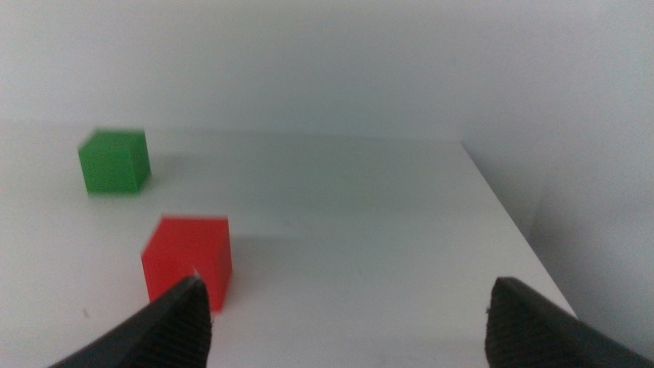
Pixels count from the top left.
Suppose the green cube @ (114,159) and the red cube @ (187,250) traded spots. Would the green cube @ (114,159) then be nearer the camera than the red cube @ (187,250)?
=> yes
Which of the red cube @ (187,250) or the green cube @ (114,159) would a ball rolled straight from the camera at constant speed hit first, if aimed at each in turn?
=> the red cube
